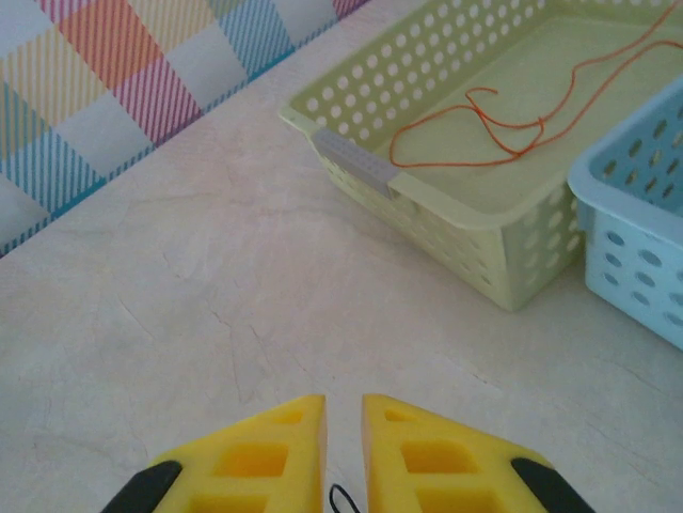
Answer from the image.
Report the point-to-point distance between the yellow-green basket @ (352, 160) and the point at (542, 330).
Roughly 13.3 centimetres.
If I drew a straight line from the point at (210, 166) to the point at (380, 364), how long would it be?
Roughly 32.6 centimetres.
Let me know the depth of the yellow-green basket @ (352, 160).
Roughly 22.7 centimetres.
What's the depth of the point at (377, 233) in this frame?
Roughly 30.4 centimetres.
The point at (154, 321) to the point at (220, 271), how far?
Roughly 6.5 centimetres.
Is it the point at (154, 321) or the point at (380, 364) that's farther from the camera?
The point at (154, 321).
